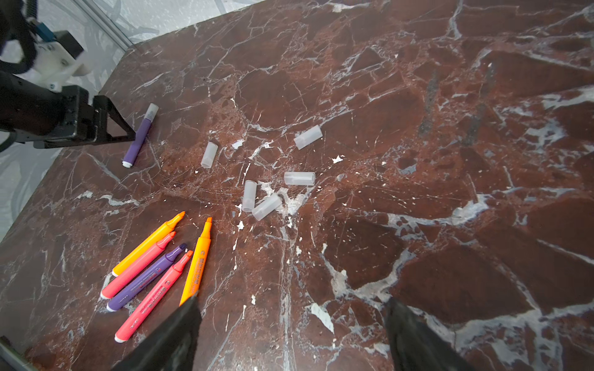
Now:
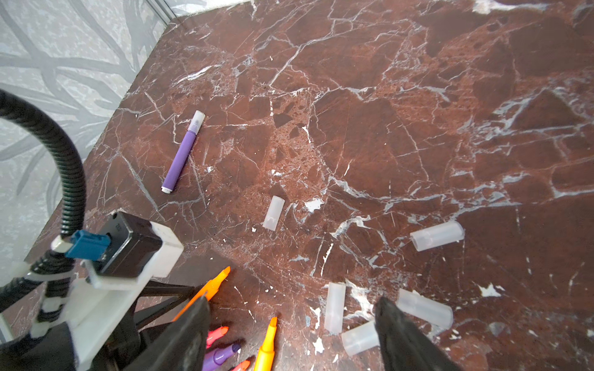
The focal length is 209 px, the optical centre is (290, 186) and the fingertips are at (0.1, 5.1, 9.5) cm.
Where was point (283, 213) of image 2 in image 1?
[217, 155]
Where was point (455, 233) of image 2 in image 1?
[317, 133]
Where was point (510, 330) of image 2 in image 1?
[346, 175]
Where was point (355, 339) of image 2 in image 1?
[259, 207]
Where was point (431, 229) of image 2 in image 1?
[304, 134]
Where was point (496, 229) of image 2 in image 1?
[341, 126]
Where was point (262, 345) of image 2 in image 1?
[201, 235]
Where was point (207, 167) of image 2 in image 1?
[161, 141]
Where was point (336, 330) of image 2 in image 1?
[249, 208]
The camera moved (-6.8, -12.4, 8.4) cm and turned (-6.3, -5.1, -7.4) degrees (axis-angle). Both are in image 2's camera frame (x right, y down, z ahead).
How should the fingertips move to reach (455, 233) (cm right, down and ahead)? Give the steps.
Match in image 1: (317, 133)
Lens distortion: small
Corrected for the turn = (317, 133) rotated by (6.3, 5.1, 7.4) degrees = (346, 112)
Shift in y = 112 - 233 = -121 px
Pixels from centre = 112 - 186 = -74 px
Depth = (focal length · move down - pixels from centre · move ahead) / shift = (209 · (-12.4) - (-74) · 8.4) / (-121) = (-2591.6 - (-621.6)) / (-121) = -1970 / (-121) = 16.3 cm
Right of the camera ≈ 13.0 cm
Down from the camera ≈ 3.4 cm
Offset = (right, down, depth) - fingertips = (13.0, 3.4, 16.3) - (0.1, 5.1, 9.5) = (12.9, -1.7, 6.8) cm
Is that point where the fingertips would close? no
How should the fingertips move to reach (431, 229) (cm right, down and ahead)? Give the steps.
Match in image 1: (304, 134)
Lens distortion: small
Corrected for the turn = (304, 134) rotated by (6.3, 5.1, 7.4) degrees = (332, 112)
Shift in y = 112 - 229 = -117 px
Pixels from centre = 112 - 186 = -74 px
Depth = (focal length · move down - pixels from centre · move ahead) / shift = (209 · (-12.4) - (-74) · 8.4) / (-117) = (-2591.6 - (-621.6)) / (-117) = -1970 / (-117) = 16.8 cm
Right of the camera ≈ 11.4 cm
Down from the camera ≈ 3.2 cm
Offset = (right, down, depth) - fingertips = (11.4, 3.2, 16.8) - (0.1, 5.1, 9.5) = (11.3, -1.9, 7.3) cm
Is that point where the fingertips would close? no
